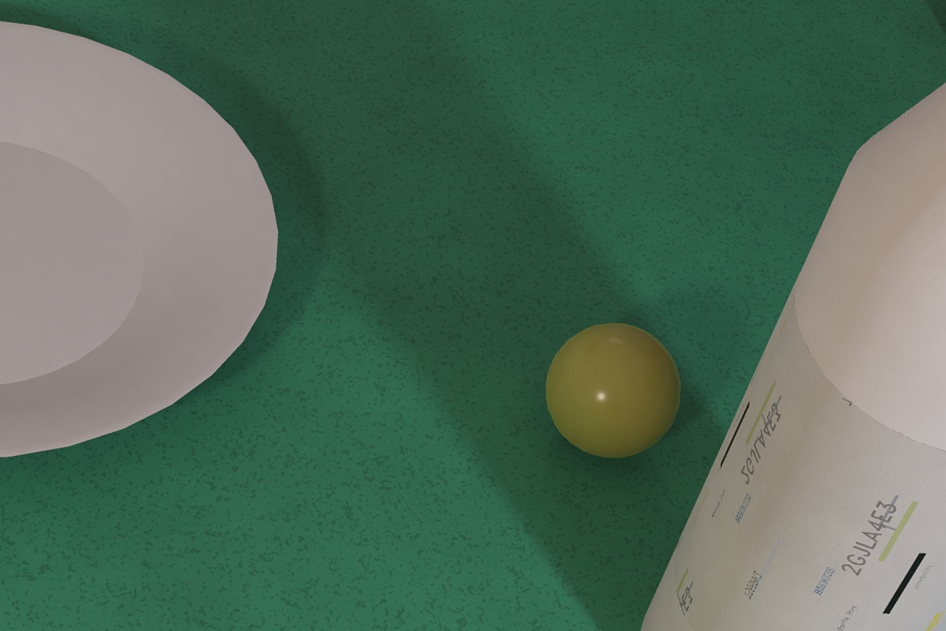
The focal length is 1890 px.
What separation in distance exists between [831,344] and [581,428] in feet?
0.527

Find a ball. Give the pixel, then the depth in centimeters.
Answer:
(613, 390), 57.9 centimeters

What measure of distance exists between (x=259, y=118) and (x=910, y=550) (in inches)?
12.67

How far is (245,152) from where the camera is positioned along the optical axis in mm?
642

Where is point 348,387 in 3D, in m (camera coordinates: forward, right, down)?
(0.609, -0.040, 0.023)

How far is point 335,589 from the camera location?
21.84 inches

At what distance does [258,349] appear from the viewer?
2.009 feet

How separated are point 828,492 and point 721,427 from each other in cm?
17.3

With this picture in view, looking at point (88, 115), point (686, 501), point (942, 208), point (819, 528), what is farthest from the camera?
point (88, 115)

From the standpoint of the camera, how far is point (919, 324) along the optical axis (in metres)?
0.411

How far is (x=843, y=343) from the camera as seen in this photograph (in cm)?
43.1

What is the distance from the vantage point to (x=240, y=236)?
2.035 ft

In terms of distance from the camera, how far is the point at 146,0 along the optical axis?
72.2 centimetres

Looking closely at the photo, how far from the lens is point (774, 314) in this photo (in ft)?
2.196

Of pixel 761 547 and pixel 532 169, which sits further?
pixel 532 169

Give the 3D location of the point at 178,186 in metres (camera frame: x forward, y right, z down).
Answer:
(0.640, -0.100, -0.044)

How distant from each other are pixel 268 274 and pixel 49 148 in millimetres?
102

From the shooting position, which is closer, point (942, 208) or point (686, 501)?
point (942, 208)
